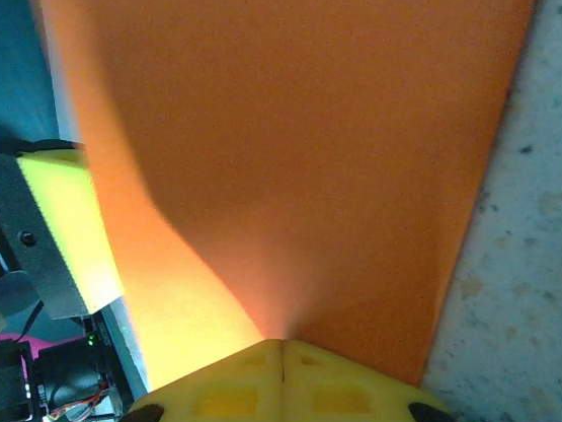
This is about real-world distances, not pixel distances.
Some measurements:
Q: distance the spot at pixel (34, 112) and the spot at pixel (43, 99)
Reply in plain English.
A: Going straight from the spot at pixel (34, 112) to the spot at pixel (43, 99) covers 2.2 cm.
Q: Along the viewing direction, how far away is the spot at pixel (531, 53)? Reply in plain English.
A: Relative to the camera, the spot at pixel (531, 53) sits at a depth of 4.7 cm.
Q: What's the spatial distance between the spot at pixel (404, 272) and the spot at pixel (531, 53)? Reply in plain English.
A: As the crow flies, the spot at pixel (404, 272) to the spot at pixel (531, 53) is 3.6 cm.
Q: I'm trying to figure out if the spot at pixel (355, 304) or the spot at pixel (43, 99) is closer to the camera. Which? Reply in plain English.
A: In this photo, of the spot at pixel (355, 304) and the spot at pixel (43, 99), the one closer to the camera is the spot at pixel (355, 304).
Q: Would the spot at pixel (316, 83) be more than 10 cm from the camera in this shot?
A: no
